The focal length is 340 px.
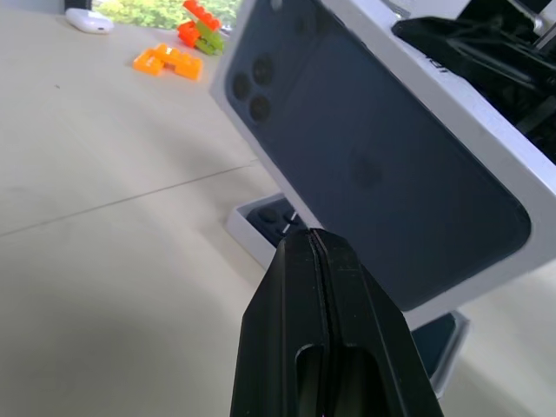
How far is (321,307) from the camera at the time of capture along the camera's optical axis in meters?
0.063

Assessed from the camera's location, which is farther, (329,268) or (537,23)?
(537,23)

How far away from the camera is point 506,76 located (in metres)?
0.124

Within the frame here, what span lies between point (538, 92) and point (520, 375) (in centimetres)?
22.4

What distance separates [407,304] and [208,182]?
0.645ft

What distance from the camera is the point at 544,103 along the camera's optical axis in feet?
0.412

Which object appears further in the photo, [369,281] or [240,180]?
[240,180]

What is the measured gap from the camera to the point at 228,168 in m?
0.315

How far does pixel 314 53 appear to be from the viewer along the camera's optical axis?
0.441 ft

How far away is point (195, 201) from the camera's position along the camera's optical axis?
26.3 cm

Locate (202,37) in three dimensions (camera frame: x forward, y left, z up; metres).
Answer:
(0.550, 0.122, 0.281)

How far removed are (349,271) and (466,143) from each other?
0.065 metres

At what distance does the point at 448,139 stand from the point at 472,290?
54mm

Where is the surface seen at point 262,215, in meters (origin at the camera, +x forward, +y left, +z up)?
(0.251, 0.011, -0.003)

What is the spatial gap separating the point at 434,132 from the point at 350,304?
7.5 centimetres

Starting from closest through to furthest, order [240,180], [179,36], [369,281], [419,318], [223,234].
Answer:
[369,281]
[419,318]
[223,234]
[240,180]
[179,36]

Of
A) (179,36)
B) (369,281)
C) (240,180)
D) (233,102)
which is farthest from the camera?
(179,36)

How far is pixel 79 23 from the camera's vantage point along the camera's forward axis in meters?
0.425

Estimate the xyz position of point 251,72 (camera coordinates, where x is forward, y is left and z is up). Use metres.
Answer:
(0.163, 0.013, 0.066)

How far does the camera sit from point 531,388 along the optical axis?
243 mm

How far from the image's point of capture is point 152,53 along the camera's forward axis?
434 millimetres

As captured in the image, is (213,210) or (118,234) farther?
(213,210)

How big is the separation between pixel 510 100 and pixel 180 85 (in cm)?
37.4
